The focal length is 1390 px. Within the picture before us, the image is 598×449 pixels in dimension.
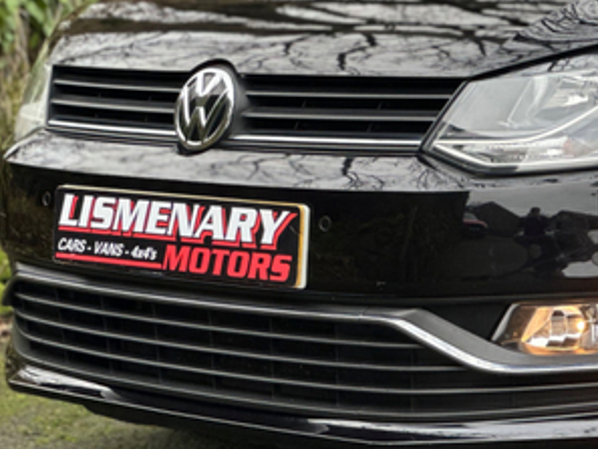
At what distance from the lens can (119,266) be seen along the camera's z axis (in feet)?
8.27

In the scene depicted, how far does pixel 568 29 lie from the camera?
232 cm

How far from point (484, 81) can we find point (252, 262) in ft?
1.61

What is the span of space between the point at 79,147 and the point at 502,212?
885 millimetres

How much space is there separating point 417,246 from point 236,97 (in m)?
0.46

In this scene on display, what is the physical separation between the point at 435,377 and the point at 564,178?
39 centimetres

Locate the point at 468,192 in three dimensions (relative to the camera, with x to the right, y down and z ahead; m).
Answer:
(0.27, -0.05, 2.19)

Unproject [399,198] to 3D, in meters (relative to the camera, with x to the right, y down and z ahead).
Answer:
(0.16, -0.04, 2.22)

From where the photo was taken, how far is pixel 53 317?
273cm

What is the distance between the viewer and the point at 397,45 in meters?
2.41

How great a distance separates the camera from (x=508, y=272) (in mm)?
2183

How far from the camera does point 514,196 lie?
2174 millimetres

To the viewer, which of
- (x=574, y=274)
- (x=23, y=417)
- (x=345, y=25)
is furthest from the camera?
(x=23, y=417)

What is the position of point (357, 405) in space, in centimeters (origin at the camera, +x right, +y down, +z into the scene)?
(10, 30, 233)

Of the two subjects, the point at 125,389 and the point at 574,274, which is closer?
the point at 574,274

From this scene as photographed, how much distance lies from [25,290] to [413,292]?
0.91m

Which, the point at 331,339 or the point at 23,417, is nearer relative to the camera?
the point at 331,339

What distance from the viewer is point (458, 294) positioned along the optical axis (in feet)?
7.29

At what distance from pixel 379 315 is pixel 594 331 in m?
0.34

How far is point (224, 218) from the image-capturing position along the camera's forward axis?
2371 mm

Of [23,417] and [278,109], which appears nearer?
[278,109]

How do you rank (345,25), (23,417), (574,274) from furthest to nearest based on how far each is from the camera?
(23,417), (345,25), (574,274)

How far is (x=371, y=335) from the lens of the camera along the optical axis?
2.30 metres
